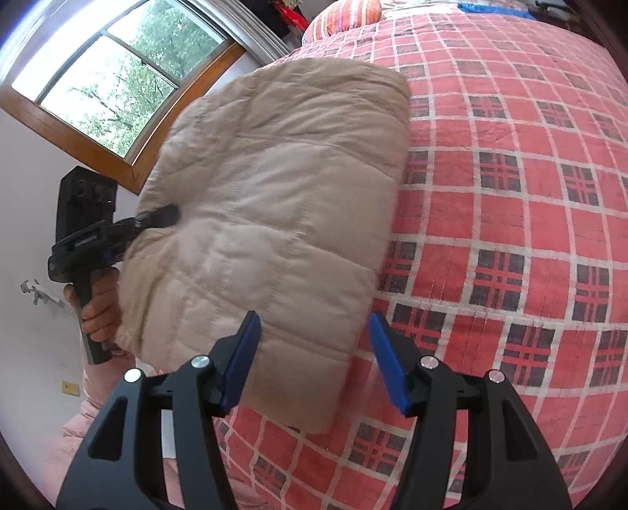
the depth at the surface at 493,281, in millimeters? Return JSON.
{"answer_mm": 151}
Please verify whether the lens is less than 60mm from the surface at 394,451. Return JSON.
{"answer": false}
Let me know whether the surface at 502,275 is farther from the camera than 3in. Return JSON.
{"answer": true}
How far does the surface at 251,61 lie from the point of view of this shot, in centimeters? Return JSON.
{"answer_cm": 138.3}
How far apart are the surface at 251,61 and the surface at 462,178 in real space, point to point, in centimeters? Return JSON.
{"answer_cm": 205.0}
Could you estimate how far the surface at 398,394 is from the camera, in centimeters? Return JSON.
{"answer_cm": 7.1}
